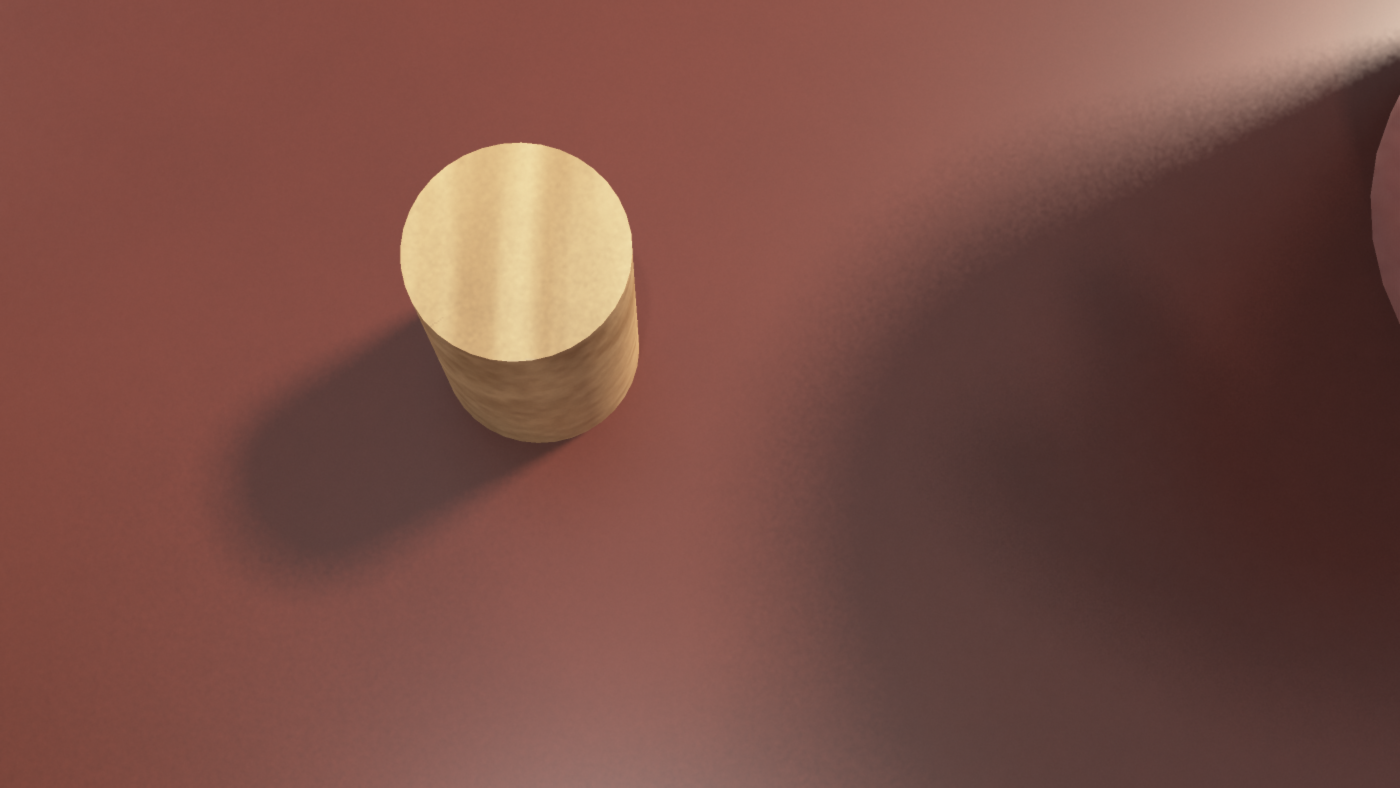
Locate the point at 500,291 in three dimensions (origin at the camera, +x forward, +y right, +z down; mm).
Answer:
(200, -23, -12)

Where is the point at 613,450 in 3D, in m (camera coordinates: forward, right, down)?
(0.236, -0.012, 0.008)

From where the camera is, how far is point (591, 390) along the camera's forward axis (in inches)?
8.64

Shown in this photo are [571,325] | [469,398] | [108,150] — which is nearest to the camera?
[571,325]

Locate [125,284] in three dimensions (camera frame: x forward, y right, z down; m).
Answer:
(0.241, -0.079, -0.015)

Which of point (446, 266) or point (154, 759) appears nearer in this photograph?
point (446, 266)

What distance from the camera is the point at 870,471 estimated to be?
0.235 metres

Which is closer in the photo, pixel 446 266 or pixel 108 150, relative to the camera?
pixel 446 266

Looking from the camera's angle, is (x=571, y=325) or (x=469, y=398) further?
(x=469, y=398)

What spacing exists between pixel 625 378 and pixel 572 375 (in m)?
0.023

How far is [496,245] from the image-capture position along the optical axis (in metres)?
0.201

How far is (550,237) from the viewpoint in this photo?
20.2 centimetres

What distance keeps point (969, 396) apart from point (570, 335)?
65 millimetres

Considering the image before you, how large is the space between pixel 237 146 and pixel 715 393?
7.6 centimetres

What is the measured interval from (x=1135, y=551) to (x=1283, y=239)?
0.050 metres

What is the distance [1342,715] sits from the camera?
0.747ft

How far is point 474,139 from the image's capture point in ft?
0.811

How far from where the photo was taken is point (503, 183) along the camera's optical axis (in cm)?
20.3

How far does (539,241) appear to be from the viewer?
0.661 ft

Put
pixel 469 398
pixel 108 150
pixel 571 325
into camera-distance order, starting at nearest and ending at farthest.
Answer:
pixel 571 325, pixel 469 398, pixel 108 150

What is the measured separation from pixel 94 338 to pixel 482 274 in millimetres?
70

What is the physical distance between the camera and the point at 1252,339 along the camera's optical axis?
0.790 feet
